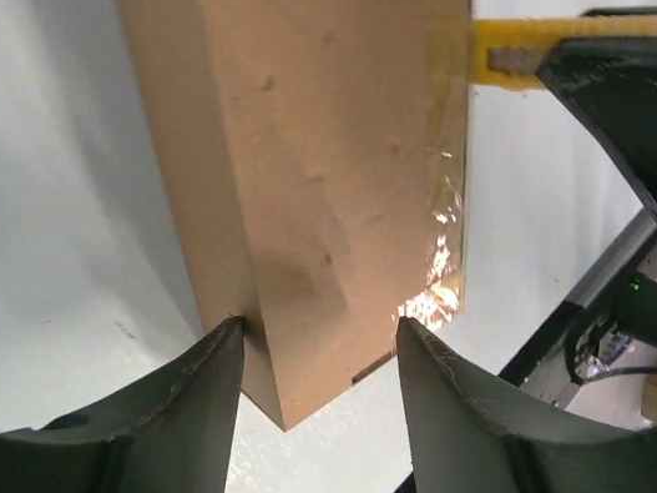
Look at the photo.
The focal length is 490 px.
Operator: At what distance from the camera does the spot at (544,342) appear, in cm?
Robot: 42.6 centimetres
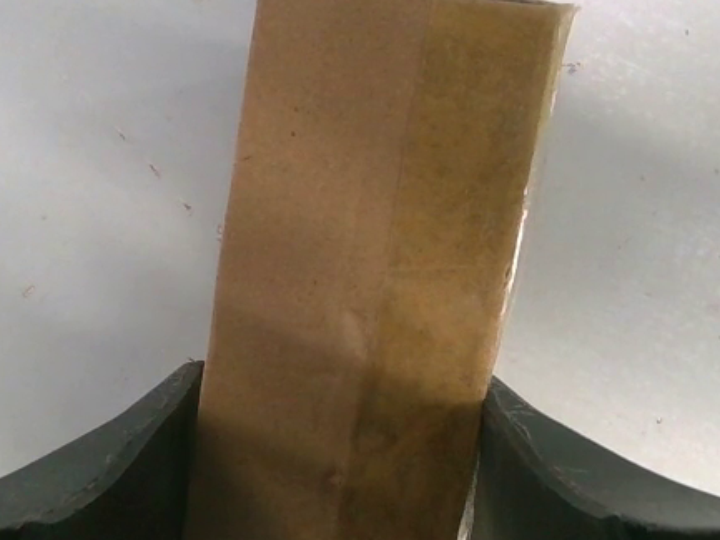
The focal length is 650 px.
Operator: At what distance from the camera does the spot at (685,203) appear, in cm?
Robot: 20.0 centimetres
